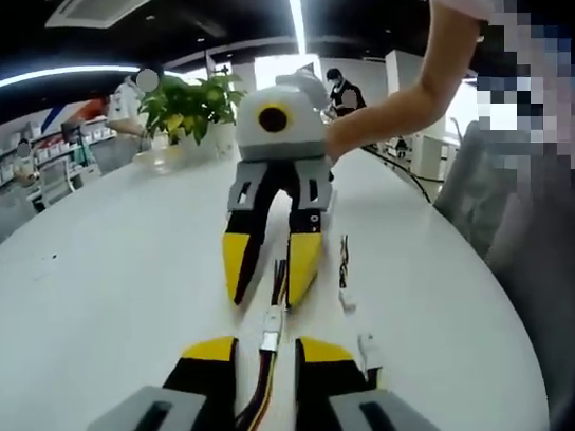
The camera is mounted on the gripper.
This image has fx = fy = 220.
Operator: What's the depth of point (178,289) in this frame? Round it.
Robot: 0.17 m
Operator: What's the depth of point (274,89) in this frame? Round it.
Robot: 0.17 m
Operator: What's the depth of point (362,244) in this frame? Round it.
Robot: 0.22 m
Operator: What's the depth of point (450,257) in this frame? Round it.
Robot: 0.19 m
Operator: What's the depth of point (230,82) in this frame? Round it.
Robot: 0.61 m
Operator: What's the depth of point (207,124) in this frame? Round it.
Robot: 0.60 m
